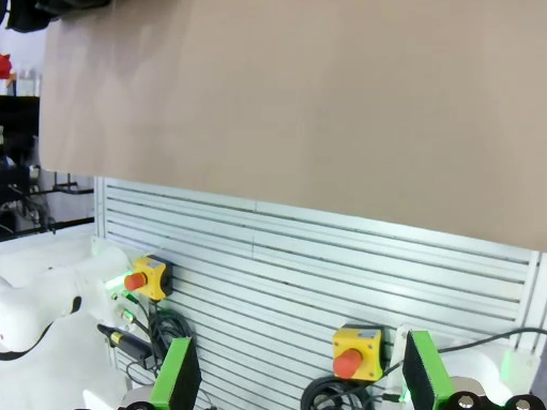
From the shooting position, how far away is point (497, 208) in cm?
37.6

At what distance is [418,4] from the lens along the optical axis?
0.39m

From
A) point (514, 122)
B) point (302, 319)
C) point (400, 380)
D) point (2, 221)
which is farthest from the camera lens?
point (2, 221)

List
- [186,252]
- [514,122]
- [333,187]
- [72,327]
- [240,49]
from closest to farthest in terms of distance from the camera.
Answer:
[514,122] < [333,187] < [240,49] < [186,252] < [72,327]

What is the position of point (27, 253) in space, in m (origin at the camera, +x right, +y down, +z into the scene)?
(-0.752, 0.132, 1.012)

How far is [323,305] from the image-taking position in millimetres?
659

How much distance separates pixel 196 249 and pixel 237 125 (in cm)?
35.2

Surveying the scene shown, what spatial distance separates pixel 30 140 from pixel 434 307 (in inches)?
87.64

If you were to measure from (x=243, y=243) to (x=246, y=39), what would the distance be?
0.38 m

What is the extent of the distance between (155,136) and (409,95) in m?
0.42

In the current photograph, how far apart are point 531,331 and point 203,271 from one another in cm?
63.0

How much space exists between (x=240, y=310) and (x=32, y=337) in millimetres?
433

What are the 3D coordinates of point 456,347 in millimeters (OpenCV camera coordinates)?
(275, 212, 512)

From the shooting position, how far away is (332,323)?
65.5 cm

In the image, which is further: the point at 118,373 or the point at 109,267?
the point at 118,373

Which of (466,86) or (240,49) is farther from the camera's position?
(240,49)

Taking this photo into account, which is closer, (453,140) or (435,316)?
(453,140)

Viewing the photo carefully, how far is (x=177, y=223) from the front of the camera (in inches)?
32.47

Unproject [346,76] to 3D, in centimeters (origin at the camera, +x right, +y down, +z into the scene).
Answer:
(8.7, -15.7, 45.1)

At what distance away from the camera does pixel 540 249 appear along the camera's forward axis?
353 mm

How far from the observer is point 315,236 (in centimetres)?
65.2

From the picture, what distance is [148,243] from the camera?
888mm

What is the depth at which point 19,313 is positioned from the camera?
61.5cm
